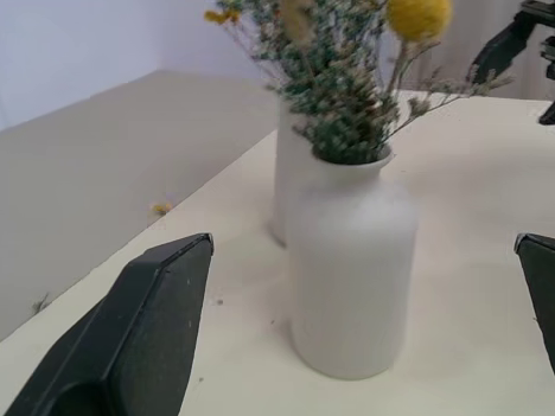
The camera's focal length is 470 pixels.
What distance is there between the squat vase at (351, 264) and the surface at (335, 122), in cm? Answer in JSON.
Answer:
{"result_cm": 7.4}
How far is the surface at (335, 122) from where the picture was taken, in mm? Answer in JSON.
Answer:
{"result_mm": 228}
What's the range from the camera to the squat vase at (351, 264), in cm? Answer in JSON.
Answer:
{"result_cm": 24.3}
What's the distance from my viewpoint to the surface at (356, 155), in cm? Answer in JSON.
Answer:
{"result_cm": 23.5}
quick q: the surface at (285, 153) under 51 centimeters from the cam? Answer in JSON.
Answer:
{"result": true}
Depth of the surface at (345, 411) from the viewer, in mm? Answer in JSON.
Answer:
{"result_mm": 262}
